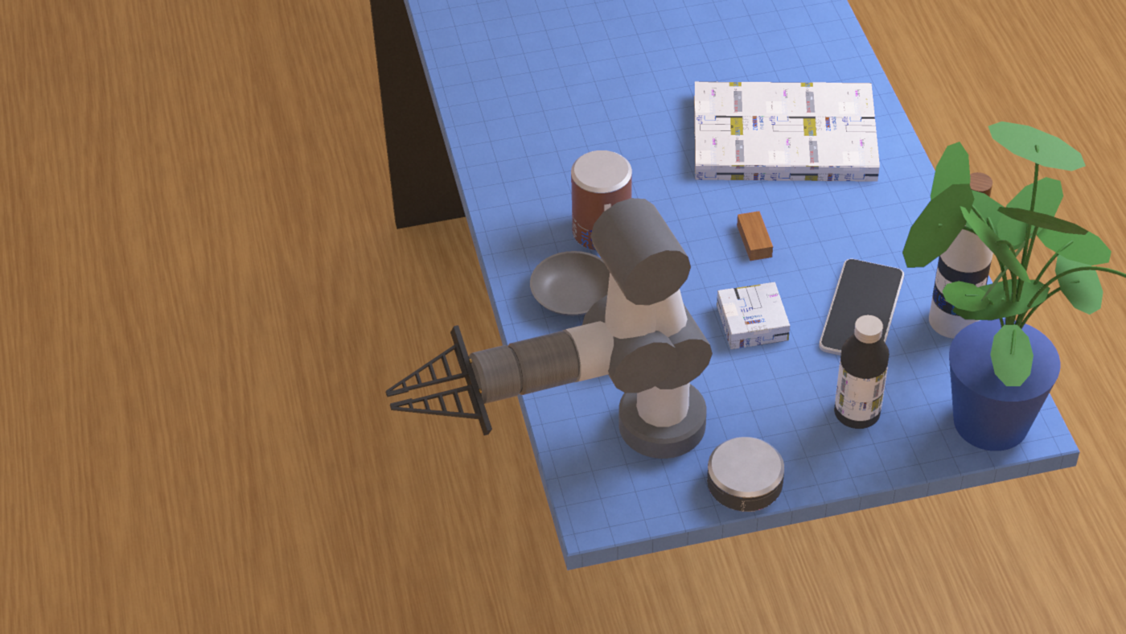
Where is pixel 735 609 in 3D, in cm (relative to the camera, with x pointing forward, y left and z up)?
(323.2, -27.2, -46.1)

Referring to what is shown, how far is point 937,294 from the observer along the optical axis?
7.915ft

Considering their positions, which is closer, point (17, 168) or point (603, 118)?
point (603, 118)

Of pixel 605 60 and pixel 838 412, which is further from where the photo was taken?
pixel 605 60

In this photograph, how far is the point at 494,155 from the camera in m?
2.669

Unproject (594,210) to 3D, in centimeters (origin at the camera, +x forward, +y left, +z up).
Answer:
(249.2, -3.9, 13.0)

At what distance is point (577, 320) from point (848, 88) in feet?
1.722

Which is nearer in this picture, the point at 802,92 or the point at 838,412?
the point at 838,412

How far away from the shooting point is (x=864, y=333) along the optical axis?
7.389ft

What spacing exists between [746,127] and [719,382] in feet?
1.359

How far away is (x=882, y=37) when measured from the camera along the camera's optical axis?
4.148 meters

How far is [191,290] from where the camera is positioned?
3716 mm

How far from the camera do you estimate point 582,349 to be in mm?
2171

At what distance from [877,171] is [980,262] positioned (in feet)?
0.986

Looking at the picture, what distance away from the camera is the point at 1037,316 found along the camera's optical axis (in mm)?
3633

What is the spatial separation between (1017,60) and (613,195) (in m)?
1.861

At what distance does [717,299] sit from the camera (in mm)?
2477
